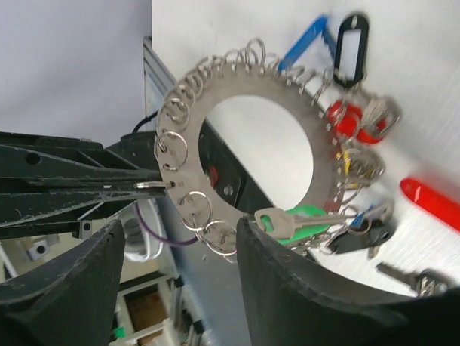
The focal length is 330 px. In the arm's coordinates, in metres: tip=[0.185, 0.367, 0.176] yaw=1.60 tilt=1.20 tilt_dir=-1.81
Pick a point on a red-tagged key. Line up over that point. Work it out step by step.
Red-tagged key: at (427, 198)
Spot straight below the gripper: (421, 154)
Offset right in the image ≈ 0.017 m
Offset up in the image ≈ -0.021 m
Image right, in the arm's axes = (cos(yaw), sin(yaw)) = (cos(1.60), sin(1.60)) = (-0.029, 1.000)
Image up, in the arm's axes = (-sin(yaw), cos(yaw)) = (-1.000, -0.029)
Move = offset right × image right + offset up × image up = 0.017 × (-0.029, 1.000) + (-0.021) × (-1.000, -0.029) = (0.021, 0.018) m
New position = tip + move = (0.185, 0.367) + (0.021, 0.018) = (0.206, 0.385) m
Length of the move = √(0.021² + 0.018²) = 0.028 m
Lined up to begin with (within 0.02 m)? 0.028 ≥ 0.02, so no
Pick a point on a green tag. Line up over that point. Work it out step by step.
Green tag: at (308, 211)
Spot straight below the gripper: (421, 154)
Offset right in the image ≈ -0.014 m
Offset up in the image ≈ -0.036 m
Image right, in the arm's axes = (cos(yaw), sin(yaw)) = (cos(1.60), sin(1.60)) = (-0.029, 1.000)
Image up, in the arm's axes = (-sin(yaw), cos(yaw)) = (-1.000, -0.029)
Move = offset right × image right + offset up × image up = -0.014 × (-0.029, 1.000) + (-0.036) × (-1.000, -0.029) = (0.036, -0.013) m
New position = tip + move = (0.185, 0.367) + (0.036, -0.013) = (0.221, 0.354) m
Length of the move = √(0.036² + (-0.013)²) = 0.038 m
Lined up to begin with (within 0.02 m)? 0.038 ≥ 0.02, so no
